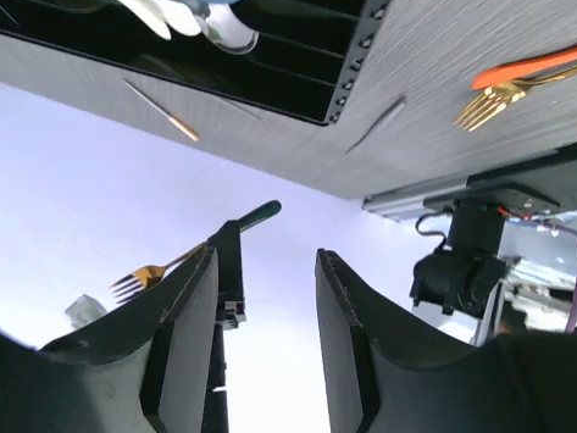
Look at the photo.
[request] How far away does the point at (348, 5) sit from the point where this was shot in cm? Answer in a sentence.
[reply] In camera coordinates, the point at (348, 5) has a depth of 25.7 cm.
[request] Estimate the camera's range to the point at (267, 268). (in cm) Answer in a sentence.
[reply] The camera is separated from the point at (267, 268) by 85.2 cm.
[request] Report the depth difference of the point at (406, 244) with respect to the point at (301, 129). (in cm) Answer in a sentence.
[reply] The front-to-back separation from the point at (301, 129) back to the point at (406, 244) is 36.9 cm.
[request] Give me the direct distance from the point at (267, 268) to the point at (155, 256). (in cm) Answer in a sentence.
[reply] The distance separating the point at (267, 268) and the point at (155, 256) is roughly 19.6 cm.
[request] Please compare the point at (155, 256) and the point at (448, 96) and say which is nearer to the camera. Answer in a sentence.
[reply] Comparing how far the point at (155, 256) and the point at (448, 96) are from the camera, the nearer is the point at (448, 96).
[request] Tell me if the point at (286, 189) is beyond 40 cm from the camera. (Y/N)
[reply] Y
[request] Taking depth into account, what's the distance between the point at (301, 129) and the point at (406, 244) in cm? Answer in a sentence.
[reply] The vector from the point at (301, 129) to the point at (406, 244) has a length of 45.1 cm.
